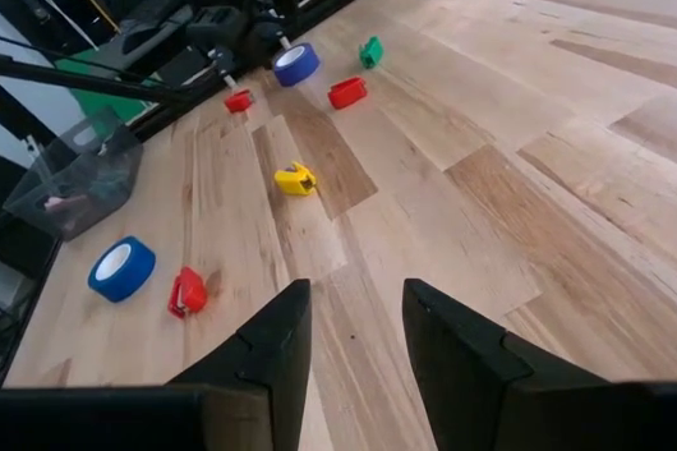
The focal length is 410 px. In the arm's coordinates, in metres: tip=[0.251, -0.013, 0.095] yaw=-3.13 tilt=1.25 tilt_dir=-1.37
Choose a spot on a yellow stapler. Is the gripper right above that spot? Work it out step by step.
Yellow stapler: at (294, 178)
Going straight down, the gripper lands at: (478, 437)
Offset right in the picture ≈ -0.089 m
Offset up in the picture ≈ 0.218 m
Picture right, in the arm's axes = (cos(yaw), sin(yaw)) = (cos(-3.13), sin(-3.13)) = (-1.000, -0.012)
Picture up, in the arm's axes = (-sin(yaw), cos(yaw)) = (0.012, -1.000)
Move = offset right × picture right + offset up × picture up = -0.089 × (-1.000, -0.012) + 0.218 × (0.012, -1.000) = (0.092, -0.217) m
Target = tip + move = (0.251, -0.013) + (0.092, -0.217) = (0.343, -0.230) m
Distance to move = √(0.092² + (-0.217)²) = 0.236 m
Lined up (within 0.02 m)? 0.236 ≥ 0.02, so no
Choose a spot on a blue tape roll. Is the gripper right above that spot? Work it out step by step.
Blue tape roll: at (124, 267)
Going straight down, the gripper lands at: (478, 437)
Offset right in the picture ≈ -0.270 m
Offset up in the picture ≈ 0.188 m
Picture right, in the arm's axes = (cos(yaw), sin(yaw)) = (cos(-3.13), sin(-3.13)) = (-1.000, -0.012)
Picture up, in the arm's axes = (-sin(yaw), cos(yaw)) = (0.012, -1.000)
Move = offset right × picture right + offset up × picture up = -0.270 × (-1.000, -0.012) + 0.188 × (0.012, -1.000) = (0.272, -0.185) m
Target = tip + move = (0.251, -0.013) + (0.272, -0.185) = (0.523, -0.198) m
Distance to move = √(0.272² + (-0.185)²) = 0.329 m
Lined up (within 0.02 m)? 0.329 ≥ 0.02, so no
